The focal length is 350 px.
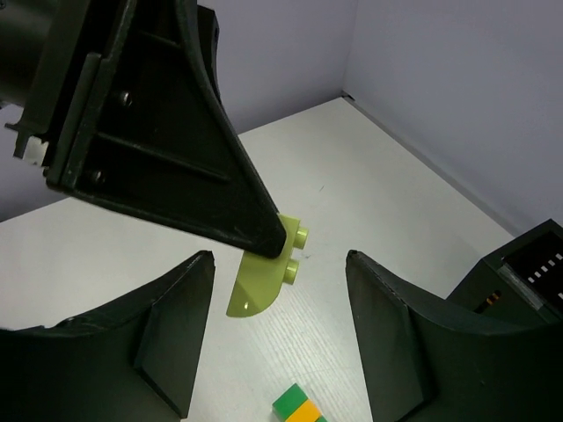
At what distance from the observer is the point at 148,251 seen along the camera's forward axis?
19.14 inches

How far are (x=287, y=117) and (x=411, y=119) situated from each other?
0.235 m

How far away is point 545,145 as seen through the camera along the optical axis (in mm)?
457

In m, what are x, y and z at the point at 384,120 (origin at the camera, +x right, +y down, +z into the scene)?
(0.216, -0.180, 0.701)

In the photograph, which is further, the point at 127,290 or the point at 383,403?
the point at 127,290

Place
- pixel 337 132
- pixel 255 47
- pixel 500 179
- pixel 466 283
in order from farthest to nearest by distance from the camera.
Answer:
pixel 337 132
pixel 255 47
pixel 500 179
pixel 466 283

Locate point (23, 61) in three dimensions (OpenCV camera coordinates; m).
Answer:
(-0.091, -0.053, 0.122)

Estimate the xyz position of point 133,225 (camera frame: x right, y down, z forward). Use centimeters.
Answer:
(-21.7, 2.4, 51.5)

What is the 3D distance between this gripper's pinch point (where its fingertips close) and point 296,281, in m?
0.319

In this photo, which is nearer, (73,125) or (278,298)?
(73,125)

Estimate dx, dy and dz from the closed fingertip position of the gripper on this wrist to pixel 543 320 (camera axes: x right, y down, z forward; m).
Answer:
(0.230, 0.075, 0.148)

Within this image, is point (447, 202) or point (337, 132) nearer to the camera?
point (447, 202)

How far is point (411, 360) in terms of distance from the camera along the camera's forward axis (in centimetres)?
7.3

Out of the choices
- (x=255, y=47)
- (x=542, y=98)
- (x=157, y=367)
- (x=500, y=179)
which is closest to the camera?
(x=157, y=367)

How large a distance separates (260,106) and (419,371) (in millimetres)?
681

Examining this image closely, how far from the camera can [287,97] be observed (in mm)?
725

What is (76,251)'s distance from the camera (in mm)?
485

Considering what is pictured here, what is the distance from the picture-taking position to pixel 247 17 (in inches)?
22.04

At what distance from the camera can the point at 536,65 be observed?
1.419 ft

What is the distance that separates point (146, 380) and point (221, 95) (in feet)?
2.022

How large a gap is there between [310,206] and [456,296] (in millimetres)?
241

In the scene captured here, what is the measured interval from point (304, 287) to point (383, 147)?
32.3 cm

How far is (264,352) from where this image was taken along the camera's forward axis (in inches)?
15.78

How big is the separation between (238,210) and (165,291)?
0.153 ft

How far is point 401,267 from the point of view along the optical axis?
475 millimetres

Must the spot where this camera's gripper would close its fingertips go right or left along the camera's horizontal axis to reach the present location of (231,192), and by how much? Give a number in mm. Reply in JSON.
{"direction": "left", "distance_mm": 18}

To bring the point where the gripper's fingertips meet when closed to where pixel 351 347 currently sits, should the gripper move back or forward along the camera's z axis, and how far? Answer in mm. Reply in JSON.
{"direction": "forward", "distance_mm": 256}
